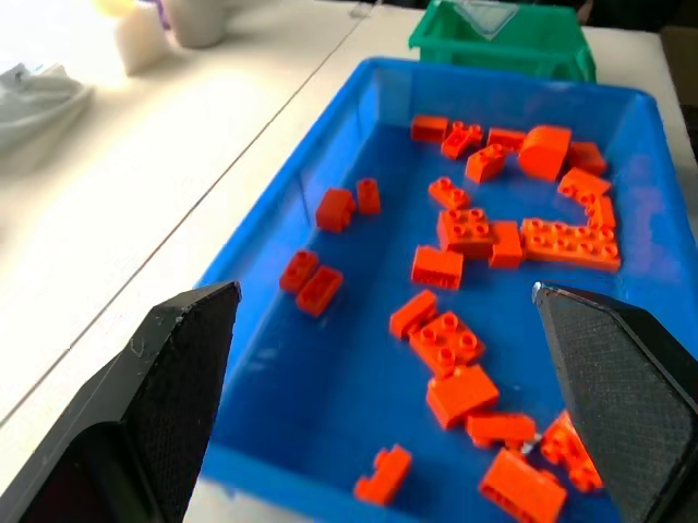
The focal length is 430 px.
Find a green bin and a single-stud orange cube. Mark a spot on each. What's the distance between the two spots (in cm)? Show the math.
Green bin: pixel (534, 33), depth ~ 42.9 cm
Single-stud orange cube: pixel (303, 262), depth ~ 27.3 cm
Offset across the image ~ 31.8 cm
Depth offset = 42.9 - 27.3 = 15.6 cm
Distance = sqrt(offset across the image**2 + depth offset**2) = sqrt(31.8**2 + 15.6**2) = 35.4 cm
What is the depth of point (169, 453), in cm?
6.5
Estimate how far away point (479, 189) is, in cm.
33.3
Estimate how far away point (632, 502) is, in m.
0.066
